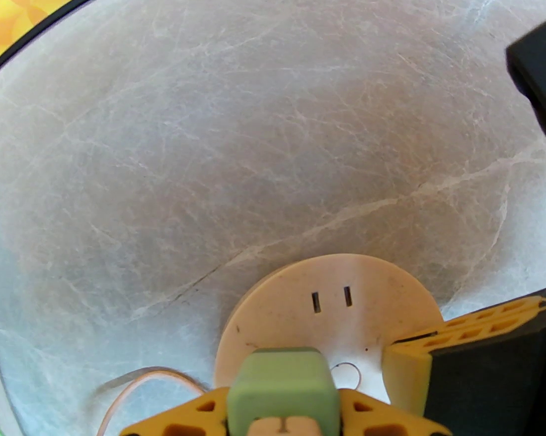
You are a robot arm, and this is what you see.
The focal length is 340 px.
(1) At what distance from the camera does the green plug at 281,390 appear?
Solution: 6.4cm
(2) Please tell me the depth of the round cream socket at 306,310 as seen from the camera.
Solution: 12.1cm
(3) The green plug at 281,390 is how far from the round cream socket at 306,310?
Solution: 5.7cm
